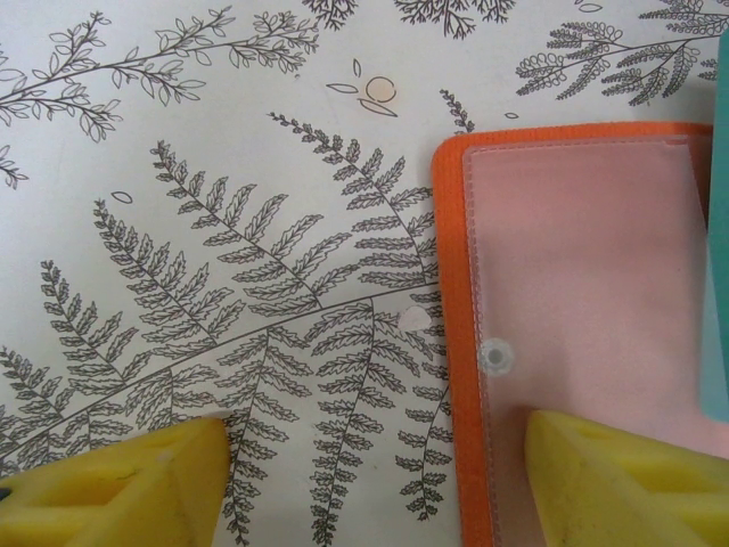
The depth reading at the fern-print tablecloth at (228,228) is 104 millimeters.
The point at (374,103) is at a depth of 111 millimeters.
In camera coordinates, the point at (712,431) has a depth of 97 millimeters.
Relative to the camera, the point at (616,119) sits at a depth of 112 millimeters.
